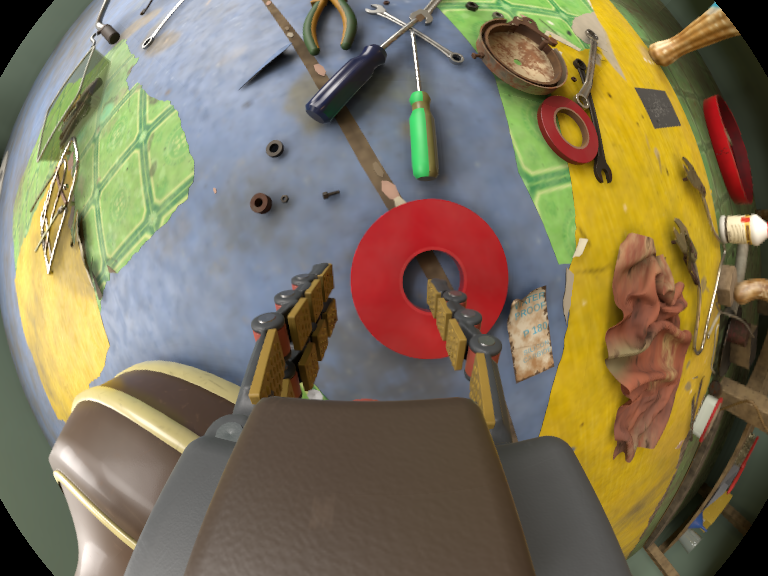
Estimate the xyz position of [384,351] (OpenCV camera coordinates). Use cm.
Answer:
(0.0, 6.0, 24.4)

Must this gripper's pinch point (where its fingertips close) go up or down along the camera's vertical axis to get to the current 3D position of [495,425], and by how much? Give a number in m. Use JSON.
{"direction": "down", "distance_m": 0.032}

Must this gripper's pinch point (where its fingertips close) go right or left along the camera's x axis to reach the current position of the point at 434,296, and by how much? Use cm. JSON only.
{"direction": "right", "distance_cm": 3.3}

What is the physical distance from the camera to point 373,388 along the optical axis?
249 mm

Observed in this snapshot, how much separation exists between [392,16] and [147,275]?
0.431m

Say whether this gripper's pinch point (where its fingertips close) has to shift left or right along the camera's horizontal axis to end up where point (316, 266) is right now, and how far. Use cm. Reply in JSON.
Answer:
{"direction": "left", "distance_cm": 4.2}

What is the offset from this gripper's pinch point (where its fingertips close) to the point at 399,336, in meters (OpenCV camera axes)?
(0.016, 0.033, 0.060)

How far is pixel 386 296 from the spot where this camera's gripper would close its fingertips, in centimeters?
5.6

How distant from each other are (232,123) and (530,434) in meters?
0.503

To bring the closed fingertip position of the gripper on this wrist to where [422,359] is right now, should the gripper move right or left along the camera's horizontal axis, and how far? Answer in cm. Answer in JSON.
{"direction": "right", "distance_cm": 3.9}

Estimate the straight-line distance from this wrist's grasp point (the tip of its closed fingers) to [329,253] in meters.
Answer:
0.089

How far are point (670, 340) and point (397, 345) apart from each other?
1.508 ft

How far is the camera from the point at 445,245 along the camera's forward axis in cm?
21.8

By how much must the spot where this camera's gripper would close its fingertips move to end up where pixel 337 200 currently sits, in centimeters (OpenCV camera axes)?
(-4.0, -8.9, 5.8)

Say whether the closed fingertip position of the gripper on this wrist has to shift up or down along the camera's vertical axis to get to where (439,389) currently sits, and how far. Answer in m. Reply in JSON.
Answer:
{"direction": "down", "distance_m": 0.093}

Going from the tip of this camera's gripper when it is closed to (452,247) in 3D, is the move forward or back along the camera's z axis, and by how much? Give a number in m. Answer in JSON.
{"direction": "forward", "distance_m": 0.050}

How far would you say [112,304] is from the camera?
242mm

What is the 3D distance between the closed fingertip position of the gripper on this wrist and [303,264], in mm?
102

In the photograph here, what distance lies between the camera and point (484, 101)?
211mm

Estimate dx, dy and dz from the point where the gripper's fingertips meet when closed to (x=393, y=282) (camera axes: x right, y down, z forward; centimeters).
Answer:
(1.0, -1.4, 5.4)
